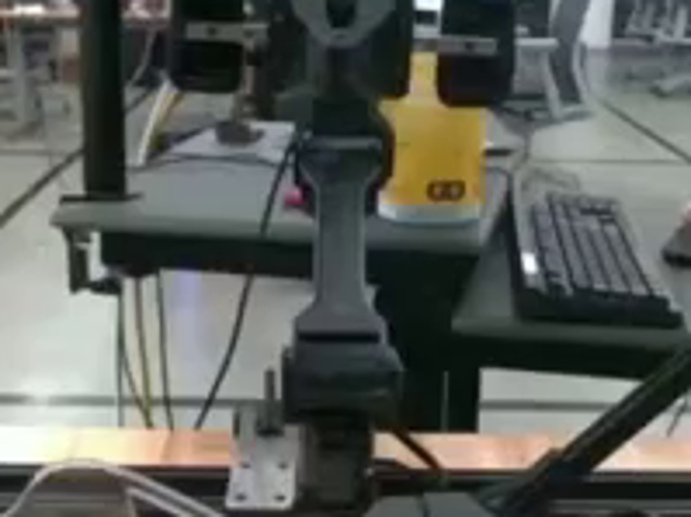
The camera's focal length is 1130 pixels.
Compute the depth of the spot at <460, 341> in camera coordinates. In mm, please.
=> That's 1118 millimetres.
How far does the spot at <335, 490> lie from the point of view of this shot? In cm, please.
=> About 84.6 centimetres from the camera.
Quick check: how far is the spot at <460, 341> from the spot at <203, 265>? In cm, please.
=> Around 28.1 centimetres, point to point.
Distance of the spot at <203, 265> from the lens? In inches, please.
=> Roughly 46.6 inches.
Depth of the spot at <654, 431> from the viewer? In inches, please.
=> The camera is 40.5 inches from the spot at <654, 431>.
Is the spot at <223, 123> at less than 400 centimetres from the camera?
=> Yep.
